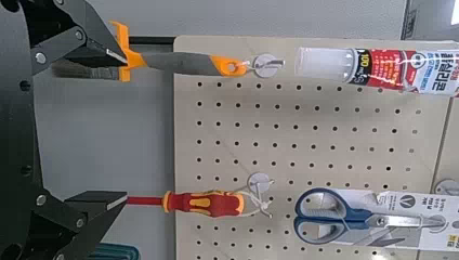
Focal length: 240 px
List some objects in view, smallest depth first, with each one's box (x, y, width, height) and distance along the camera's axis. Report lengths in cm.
silicone sealant tube: [296, 48, 163, 48]; 22.7 cm
red yellow screwdriver: [128, 191, 117, 27]; 27.8 cm
blue scissors: [293, 187, 152, 58]; 28.7 cm
beige pegboard: [174, 37, 281, 223]; 34.8 cm

